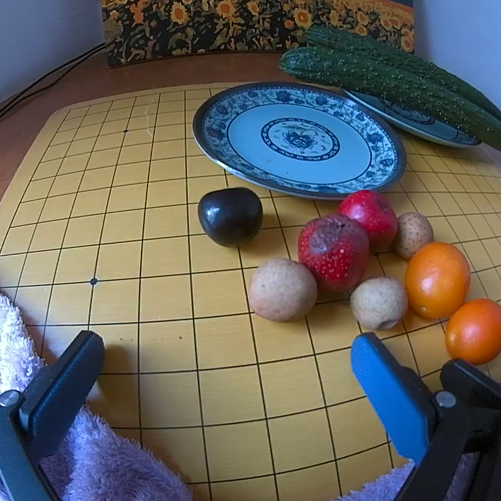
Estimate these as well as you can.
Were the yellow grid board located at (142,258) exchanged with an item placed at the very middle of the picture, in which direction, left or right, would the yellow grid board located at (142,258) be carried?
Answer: right
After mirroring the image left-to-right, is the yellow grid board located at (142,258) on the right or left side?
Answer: right
